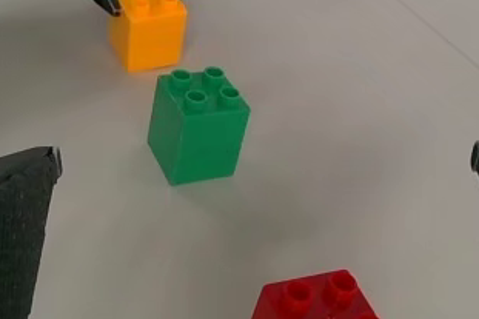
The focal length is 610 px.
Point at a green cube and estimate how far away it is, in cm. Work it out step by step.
Pixel: (200, 114)
Edge pixels: (193, 73), (203, 179)
Span in pixels = √((203 − 193)² + (179 − 73)²) = 106 px
Physical span ≈ 4.8 cm
Distance = focal length × physical span / span in pixels = 610 × 4.8 / 106 = 27.6 cm
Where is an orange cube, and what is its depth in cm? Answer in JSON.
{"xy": [147, 31], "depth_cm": 32.2}
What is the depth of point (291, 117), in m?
0.330
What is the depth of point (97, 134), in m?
0.285
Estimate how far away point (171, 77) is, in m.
0.262
